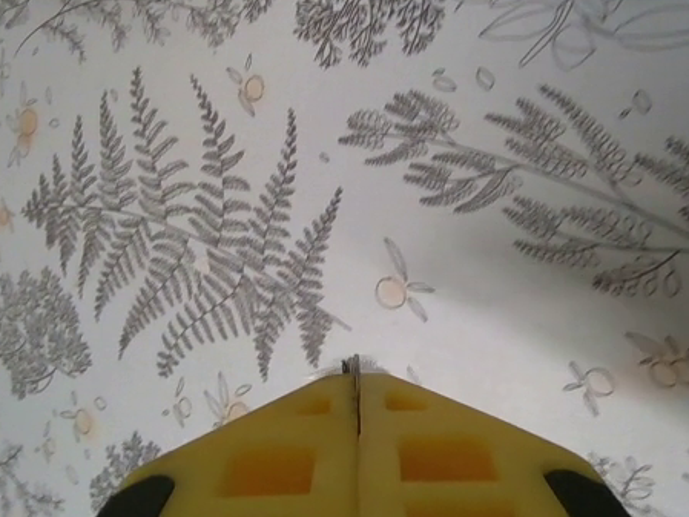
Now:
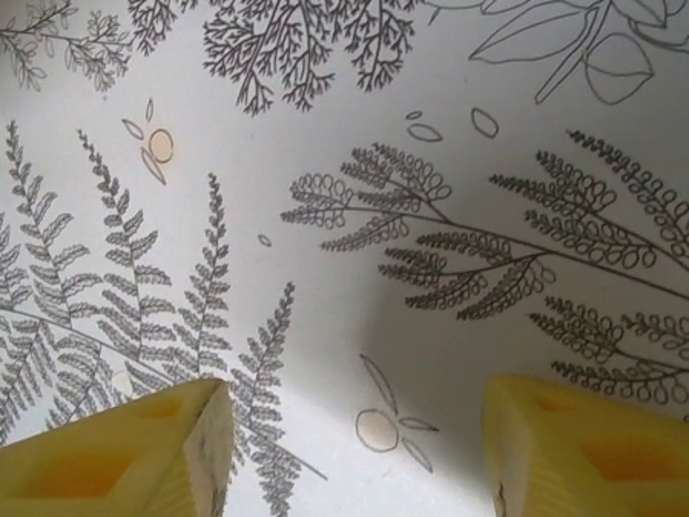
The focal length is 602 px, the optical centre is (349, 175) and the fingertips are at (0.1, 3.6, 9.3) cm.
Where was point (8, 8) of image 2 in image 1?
out of view
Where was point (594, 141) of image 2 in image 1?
[554, 93]
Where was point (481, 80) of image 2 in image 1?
[485, 50]
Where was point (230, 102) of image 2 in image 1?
[310, 58]
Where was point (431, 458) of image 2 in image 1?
[427, 310]
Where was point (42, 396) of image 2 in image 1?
[135, 277]
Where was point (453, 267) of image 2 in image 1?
[455, 176]
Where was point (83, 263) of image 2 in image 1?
[182, 174]
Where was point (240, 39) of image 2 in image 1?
[322, 14]
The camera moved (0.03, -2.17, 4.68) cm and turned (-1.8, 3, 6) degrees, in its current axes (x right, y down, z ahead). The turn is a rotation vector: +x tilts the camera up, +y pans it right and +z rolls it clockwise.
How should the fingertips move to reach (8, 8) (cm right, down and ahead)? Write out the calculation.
Same point in image 1: out of view, so can't triangulate
Depth ≈ 15.6 cm
Right of the camera ≈ -9.0 cm
Down from the camera ≈ -4.4 cm
Offset = (right, down, depth) - fingertips = (-9.0, -4.4, 15.6) - (0.1, 3.6, 9.3) = (-9.1, -8.0, 6.3) cm
Between the fingers? no
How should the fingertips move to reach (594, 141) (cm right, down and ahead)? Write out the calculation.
Same point in image 1: (554, 93)
Lens distortion: small
Corrected for the turn = (554, 93) rotated by (1.8, -3, -6) degrees = (510, 56)
Disparity in y = 56 - 141 = -85 px
Pixels from centre = 56 - 175 = -119 px
Depth = (focal length * move down - pixels from centre * move ahead) / disparity = (602 * (-2.17) - (-119) * 4.68) / (-85) = (-1306.34 - (-556.92)) / (-85) = -749.42 / (-85) = 8.8 cm
Right of the camera = (x - centre x) * depth / focal length = (594 - 349) * 8.8 / 602 = 3.6 cm
Down from the camera = (y - centre y) * depth / focal length = (141 - 175) * 8.8 / 602 = -0.5 cm
Offset = (right, down, depth) - fingertips = (3.6, -0.5, 8.8) - (0.1, 3.6, 9.3) = (3.5, -4.1, -0.5) cm
Between the fingers? no
